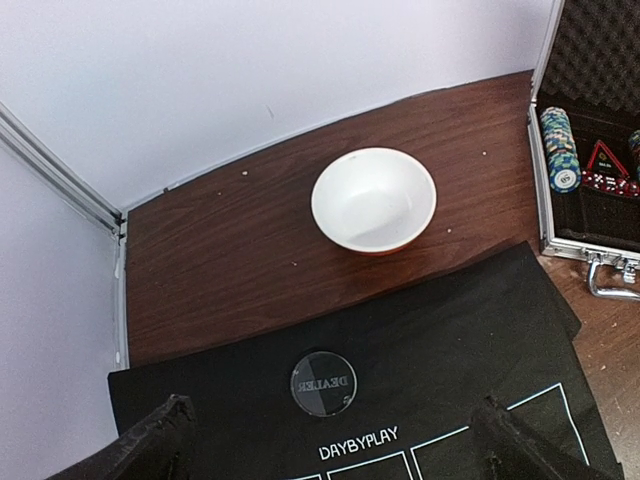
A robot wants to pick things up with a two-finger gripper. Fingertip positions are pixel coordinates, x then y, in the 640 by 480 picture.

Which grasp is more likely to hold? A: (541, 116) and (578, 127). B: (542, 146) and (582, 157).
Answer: B

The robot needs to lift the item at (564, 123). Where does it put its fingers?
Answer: [[531, 139], [588, 146]]

